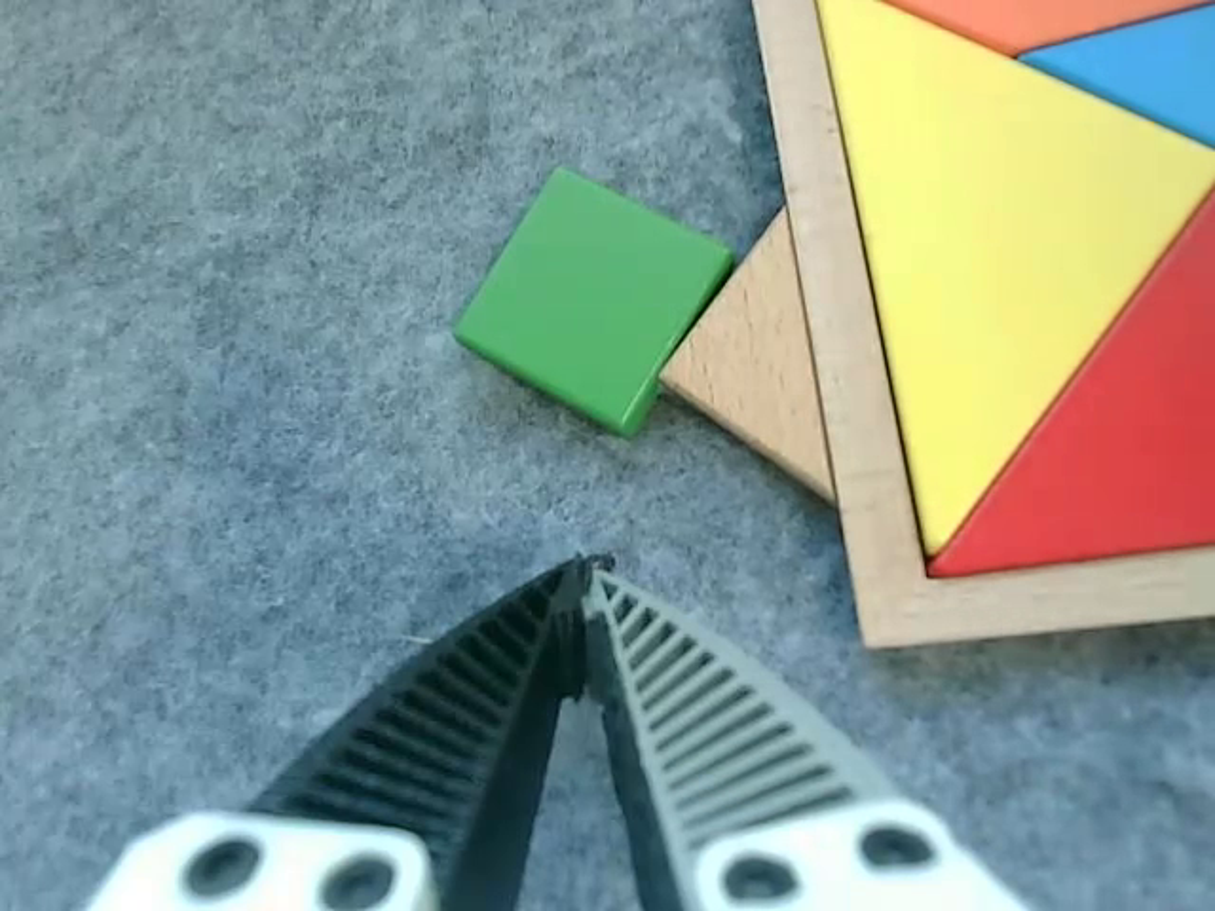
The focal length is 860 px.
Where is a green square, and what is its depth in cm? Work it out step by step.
Position in the image: (597, 285)
Edges: (541, 388), (645, 207)
Size in the image = sqrt((645 - 541)^2 + (388 - 207)^2) = 209 px
True size: about 3.5 cm
Depth = focal length * true size / size in the image = 860 * 3.5 / 209 = 14.4 cm
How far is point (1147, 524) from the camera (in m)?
0.116
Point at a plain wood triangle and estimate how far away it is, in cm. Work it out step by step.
Position in the image: (745, 361)
Edges: (661, 378), (811, 354)
Size in the image = sqrt((811 - 661)^2 + (378 - 354)^2) = 152 px
True size: about 2.4 cm
Depth = focal length * true size / size in the image = 860 * 2.4 / 152 = 13.6 cm
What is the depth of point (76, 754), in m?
0.168
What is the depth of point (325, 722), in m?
0.156
